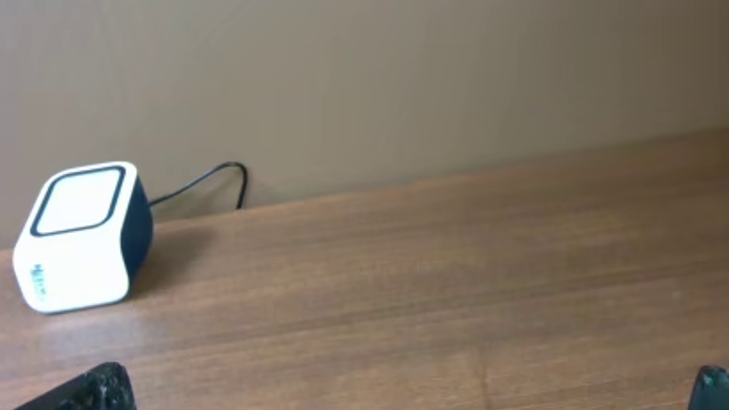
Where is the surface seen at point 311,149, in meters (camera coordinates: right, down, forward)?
(-0.057, -0.061, 0.636)

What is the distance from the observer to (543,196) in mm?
557

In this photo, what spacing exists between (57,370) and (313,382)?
0.20 m

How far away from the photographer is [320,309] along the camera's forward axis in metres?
0.45

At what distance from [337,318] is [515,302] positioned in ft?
0.43

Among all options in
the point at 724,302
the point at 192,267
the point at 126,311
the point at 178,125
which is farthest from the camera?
the point at 178,125

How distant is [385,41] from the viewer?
58.7 centimetres

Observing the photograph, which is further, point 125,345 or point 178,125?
point 178,125

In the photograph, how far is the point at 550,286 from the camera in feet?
1.40

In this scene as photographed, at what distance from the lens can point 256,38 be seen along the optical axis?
58.4cm

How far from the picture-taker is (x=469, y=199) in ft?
1.89

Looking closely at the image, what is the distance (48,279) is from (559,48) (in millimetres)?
530

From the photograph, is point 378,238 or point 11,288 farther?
point 11,288

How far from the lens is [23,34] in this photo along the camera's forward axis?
0.58 meters

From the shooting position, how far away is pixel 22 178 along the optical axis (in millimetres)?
642

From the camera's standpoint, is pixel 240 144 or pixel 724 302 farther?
pixel 240 144

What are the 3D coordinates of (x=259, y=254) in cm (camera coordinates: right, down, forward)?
(-9.6, 4.6, 55.0)

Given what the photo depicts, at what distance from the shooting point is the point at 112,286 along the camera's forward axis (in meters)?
0.51

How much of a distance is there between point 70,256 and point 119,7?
246 millimetres

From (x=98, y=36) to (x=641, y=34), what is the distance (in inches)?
22.00

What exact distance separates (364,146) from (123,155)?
25.7cm

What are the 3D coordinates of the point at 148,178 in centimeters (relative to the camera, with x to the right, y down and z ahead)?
(-23.4, -3.0, 64.6)

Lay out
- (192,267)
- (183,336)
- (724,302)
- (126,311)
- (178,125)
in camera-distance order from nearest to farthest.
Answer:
(724,302)
(183,336)
(126,311)
(192,267)
(178,125)
